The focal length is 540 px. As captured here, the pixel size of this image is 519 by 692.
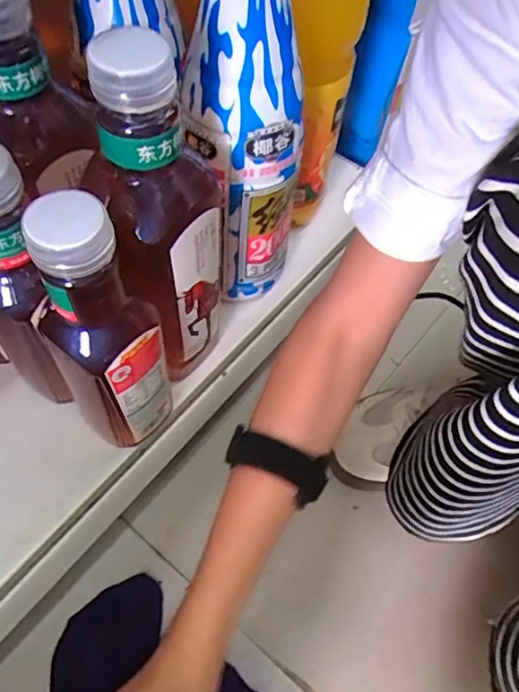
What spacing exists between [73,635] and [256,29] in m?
0.455

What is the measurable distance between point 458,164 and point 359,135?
351 mm

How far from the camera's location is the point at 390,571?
0.494 m

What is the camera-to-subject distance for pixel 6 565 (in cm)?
35.5

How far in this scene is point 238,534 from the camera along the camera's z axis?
0.310m

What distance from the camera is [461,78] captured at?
0.237m

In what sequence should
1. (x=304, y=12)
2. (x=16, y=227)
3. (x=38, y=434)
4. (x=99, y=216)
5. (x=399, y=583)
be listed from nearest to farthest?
(x=99, y=216) → (x=16, y=227) → (x=304, y=12) → (x=38, y=434) → (x=399, y=583)

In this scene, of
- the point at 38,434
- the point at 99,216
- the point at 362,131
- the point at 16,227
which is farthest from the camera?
the point at 362,131

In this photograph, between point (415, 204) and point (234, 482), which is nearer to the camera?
point (415, 204)

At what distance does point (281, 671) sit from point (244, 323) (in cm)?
29.2

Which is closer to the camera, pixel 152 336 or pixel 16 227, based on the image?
pixel 16 227

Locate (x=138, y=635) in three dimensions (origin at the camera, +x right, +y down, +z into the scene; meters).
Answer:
(-0.100, 0.238, 0.437)

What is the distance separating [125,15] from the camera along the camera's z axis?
1.089ft

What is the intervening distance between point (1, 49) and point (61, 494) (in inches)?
10.98

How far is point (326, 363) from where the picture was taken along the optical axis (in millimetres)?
330

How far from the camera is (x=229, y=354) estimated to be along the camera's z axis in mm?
454

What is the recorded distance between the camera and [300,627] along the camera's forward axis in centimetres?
46.0

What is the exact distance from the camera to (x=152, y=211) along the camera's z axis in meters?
0.315

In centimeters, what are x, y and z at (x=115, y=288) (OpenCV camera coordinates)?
(-8.0, -3.2, 30.2)

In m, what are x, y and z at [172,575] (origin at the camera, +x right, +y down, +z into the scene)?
(-0.078, 0.205, 0.477)

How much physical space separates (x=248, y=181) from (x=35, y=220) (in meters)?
0.157

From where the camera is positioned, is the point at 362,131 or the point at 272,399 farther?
the point at 362,131

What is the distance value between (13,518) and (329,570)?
27.6 cm
